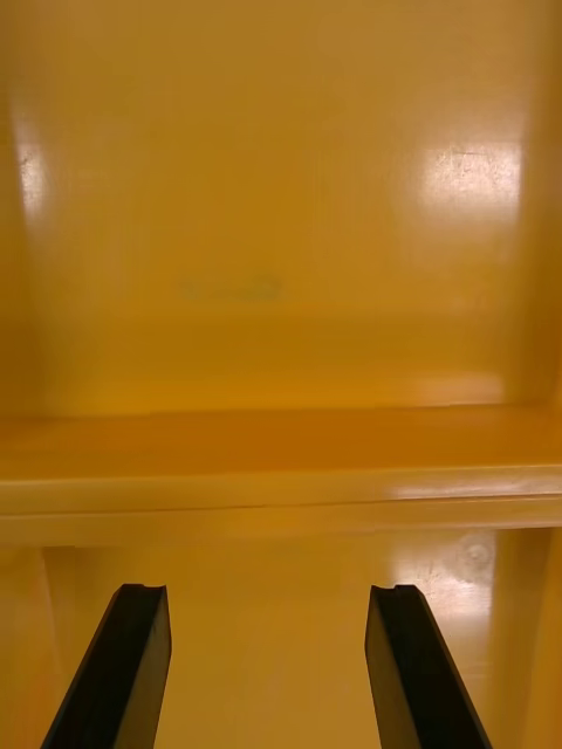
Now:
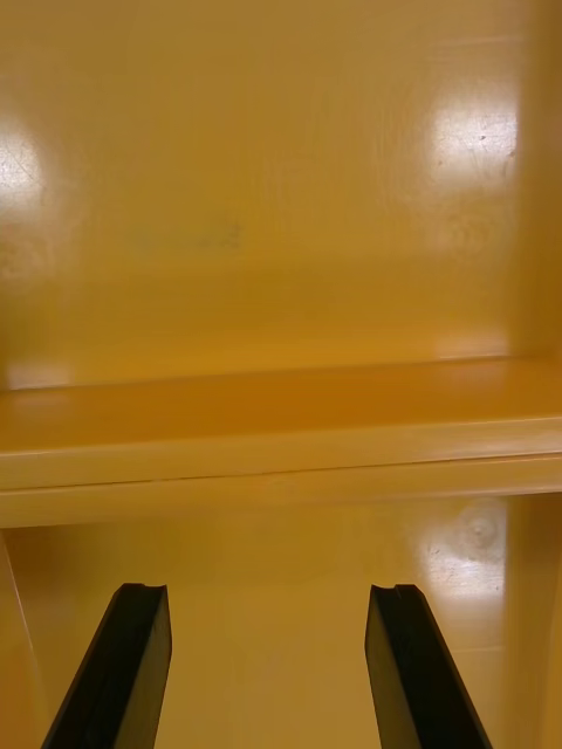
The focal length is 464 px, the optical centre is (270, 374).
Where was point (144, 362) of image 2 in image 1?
[184, 398]
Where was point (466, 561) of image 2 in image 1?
[463, 583]
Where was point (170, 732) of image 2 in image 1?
[182, 740]
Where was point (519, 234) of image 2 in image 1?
[517, 300]
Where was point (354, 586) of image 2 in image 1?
[360, 605]
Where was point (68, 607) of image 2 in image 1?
[96, 620]
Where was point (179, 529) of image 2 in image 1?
[205, 549]
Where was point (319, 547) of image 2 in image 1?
[331, 568]
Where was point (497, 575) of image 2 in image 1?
[487, 596]
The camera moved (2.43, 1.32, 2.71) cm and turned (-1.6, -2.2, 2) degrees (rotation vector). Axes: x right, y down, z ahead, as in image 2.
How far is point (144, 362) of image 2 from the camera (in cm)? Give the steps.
In image 1: (184, 398)
Lens distortion: small
Corrected for the turn = (184, 398) rotated by (1.6, 2.2, -2) degrees = (203, 388)
Shift in x = 203 − 144 = 59 px
Pixels from centre = 203 − 270 = -67 px
Depth = (focal length × move right − pixels from centre × move ahead) ÷ shift = (464 × 2.43 − (-67) × 2.71) ÷ 59 = (1127.52 − (-181.57)) ÷ 59 = 1309.09 ÷ 59 = 22.2 cm
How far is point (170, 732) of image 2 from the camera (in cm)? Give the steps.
In image 1: (182, 740)
Lens distortion: too large to triangulate
Depth by eye ≈ 28.6 cm
